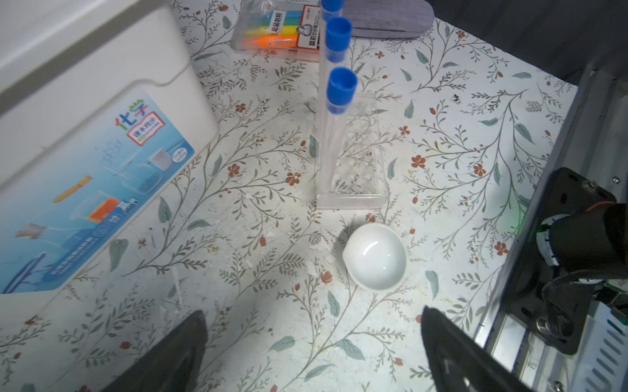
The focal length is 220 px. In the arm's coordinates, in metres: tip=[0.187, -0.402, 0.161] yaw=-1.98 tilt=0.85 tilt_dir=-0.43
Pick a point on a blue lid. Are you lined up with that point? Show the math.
Blue lid: pixel (343, 79)
Spot straight below the gripper: (309, 305)
Gap right in the image ≈ 0.017 m
Gap up in the image ≈ 0.107 m
Image right, in the arm's axes = (cos(yaw), sin(yaw)) = (cos(-1.98), sin(-1.98)) = (-0.398, -0.917)
Image up, in the arm's axes = (-sin(yaw), cos(yaw)) = (0.917, -0.398)
Move = gap right × image right + gap up × image up = 0.017 × (-0.398, -0.917) + 0.107 × (0.917, -0.398) = (0.091, -0.058) m
Target = tip + move = (0.187, -0.402) + (0.091, -0.058) = (0.278, -0.460) m
Length of the move = √(0.091² + (-0.058)²) = 0.108 m
Lined up (within 0.02 m)? 0.108 ≥ 0.02, so no
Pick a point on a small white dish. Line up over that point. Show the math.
Small white dish: pixel (374, 253)
Spot straight below the gripper: (309, 305)
Gap right in the image ≈ 0.070 m
Gap up in the image ≈ 0.047 m
Image right, in the arm's axes = (cos(yaw), sin(yaw)) = (cos(-1.98), sin(-1.98)) = (-0.398, -0.917)
Image up, in the arm's axes = (-sin(yaw), cos(yaw)) = (0.917, -0.398)
Move = gap right × image right + gap up × image up = 0.070 × (-0.398, -0.917) + 0.047 × (0.917, -0.398) = (0.015, -0.083) m
Target = tip + move = (0.187, -0.402) + (0.015, -0.083) = (0.202, -0.485) m
Length of the move = √(0.015² + (-0.083)²) = 0.084 m
Lined up already (within 0.02 m)? 0.084 ≥ 0.02, so no
